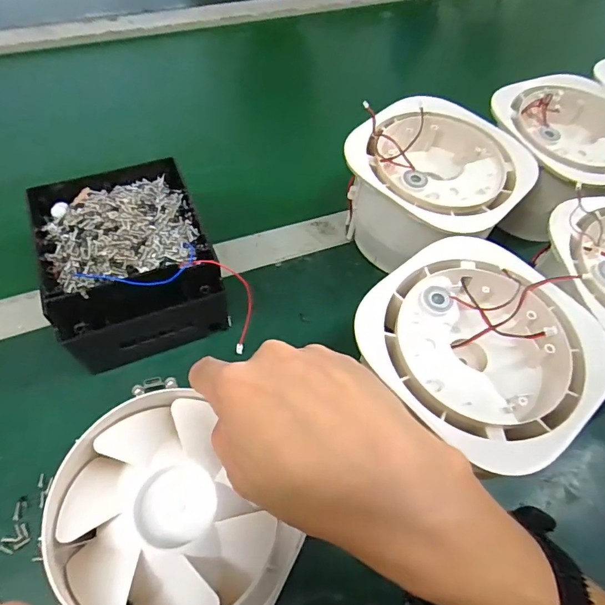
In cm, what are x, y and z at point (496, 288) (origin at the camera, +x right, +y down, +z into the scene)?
(13.5, -0.9, 30.8)

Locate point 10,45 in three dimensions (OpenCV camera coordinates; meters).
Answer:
(-0.393, -0.346, 0.595)

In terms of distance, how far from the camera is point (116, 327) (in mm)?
317

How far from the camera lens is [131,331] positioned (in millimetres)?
326

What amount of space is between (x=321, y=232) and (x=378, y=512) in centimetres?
31.8

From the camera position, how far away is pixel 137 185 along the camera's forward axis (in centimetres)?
37.2

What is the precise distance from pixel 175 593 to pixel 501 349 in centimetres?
24.3

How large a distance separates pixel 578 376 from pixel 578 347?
0.061ft

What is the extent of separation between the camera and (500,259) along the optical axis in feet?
1.01

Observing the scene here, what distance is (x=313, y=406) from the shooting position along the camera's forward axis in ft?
0.56

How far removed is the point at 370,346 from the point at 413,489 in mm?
120

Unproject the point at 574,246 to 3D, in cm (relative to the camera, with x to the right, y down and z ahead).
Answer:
(20.4, -4.2, 33.1)

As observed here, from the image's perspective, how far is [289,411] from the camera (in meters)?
0.17

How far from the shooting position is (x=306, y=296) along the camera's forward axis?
0.40m

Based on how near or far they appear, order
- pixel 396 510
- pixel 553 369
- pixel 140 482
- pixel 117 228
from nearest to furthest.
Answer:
pixel 396 510 < pixel 140 482 < pixel 553 369 < pixel 117 228

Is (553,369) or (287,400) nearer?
(287,400)

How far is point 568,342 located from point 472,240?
3.52 inches

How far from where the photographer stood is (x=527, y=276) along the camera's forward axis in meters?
0.30

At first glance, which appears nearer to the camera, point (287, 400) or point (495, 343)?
point (287, 400)

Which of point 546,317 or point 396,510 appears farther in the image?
point 546,317

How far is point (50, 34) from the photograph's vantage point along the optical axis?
603 mm

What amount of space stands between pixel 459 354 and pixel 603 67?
0.39 meters

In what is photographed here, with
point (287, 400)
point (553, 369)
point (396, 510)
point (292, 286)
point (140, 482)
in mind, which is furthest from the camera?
point (292, 286)
